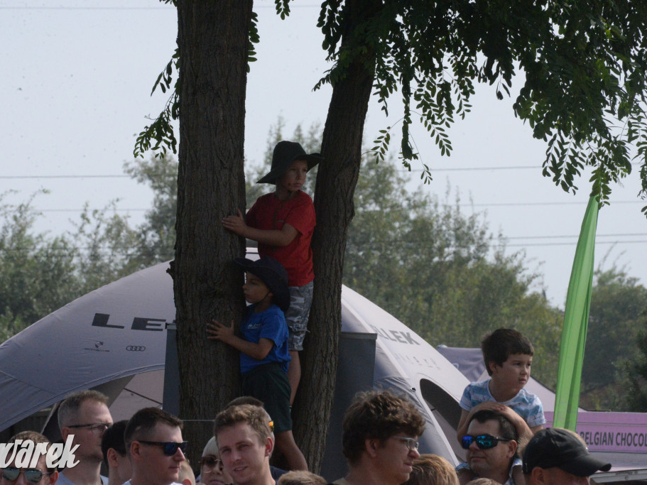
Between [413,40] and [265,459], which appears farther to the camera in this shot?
[413,40]

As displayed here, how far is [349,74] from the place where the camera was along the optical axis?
10.8 m

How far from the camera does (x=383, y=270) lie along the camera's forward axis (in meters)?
75.1

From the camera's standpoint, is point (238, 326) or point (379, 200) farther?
point (379, 200)

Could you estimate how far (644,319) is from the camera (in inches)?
1061

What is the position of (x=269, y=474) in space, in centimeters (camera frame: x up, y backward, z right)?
(-109, -789, -25)

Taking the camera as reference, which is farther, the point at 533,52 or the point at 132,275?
the point at 132,275

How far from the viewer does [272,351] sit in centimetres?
979

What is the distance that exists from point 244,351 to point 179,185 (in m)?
1.00

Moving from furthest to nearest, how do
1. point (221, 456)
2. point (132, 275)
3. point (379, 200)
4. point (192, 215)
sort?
point (379, 200) → point (132, 275) → point (192, 215) → point (221, 456)

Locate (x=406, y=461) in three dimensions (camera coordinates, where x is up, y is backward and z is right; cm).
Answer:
(-91, -694, 34)

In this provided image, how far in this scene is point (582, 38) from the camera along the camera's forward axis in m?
10.1

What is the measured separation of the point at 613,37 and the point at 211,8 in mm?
2692

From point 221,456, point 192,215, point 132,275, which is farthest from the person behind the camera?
point 132,275

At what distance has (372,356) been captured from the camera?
11257 mm

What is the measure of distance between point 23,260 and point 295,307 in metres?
64.4

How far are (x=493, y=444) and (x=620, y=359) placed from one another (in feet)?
92.6

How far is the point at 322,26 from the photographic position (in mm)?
11078

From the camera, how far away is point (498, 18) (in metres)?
9.63

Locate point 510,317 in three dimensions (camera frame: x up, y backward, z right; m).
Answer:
(-3.53, -78.47, 8.75)

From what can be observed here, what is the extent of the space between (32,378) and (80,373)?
0.53 metres

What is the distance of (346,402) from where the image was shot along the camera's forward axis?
500 inches

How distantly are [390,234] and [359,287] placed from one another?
11.8 ft
